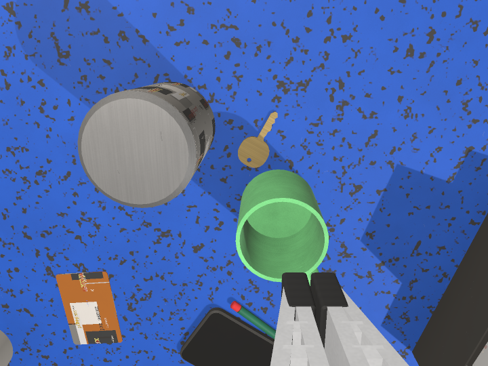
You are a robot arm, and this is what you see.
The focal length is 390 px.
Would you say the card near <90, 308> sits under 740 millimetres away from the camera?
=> Yes
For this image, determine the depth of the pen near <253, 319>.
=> 388 millimetres
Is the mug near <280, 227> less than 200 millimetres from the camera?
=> No
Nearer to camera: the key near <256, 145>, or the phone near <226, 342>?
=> The key
